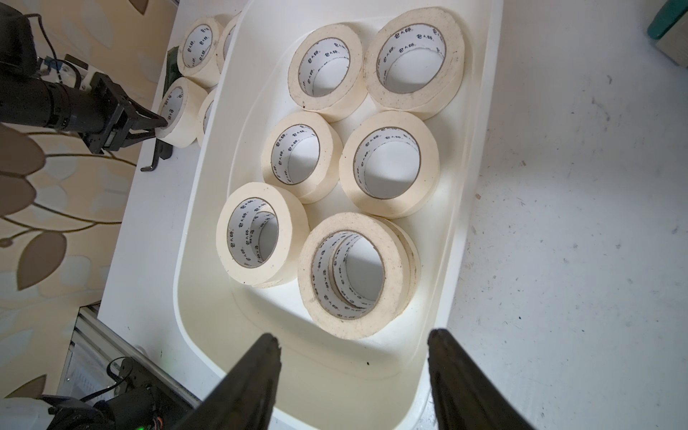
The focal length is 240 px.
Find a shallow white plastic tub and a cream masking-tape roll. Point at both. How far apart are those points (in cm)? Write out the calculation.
Shallow white plastic tub: at (349, 384), depth: about 28.6 cm
Cream masking-tape roll: at (424, 29), depth: about 28.2 cm
Difference in the image plane: about 40.0 cm
Depth difference = 28.6 - 28.2 = 0.4 cm
Straight-line distance = sqrt(difference in the image plane^2 + depth difference^2) = sqrt(40.0^2 + 0.4^2) = 40.0 cm
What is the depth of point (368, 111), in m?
0.333
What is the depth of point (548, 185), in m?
0.248
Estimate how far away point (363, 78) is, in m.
0.314
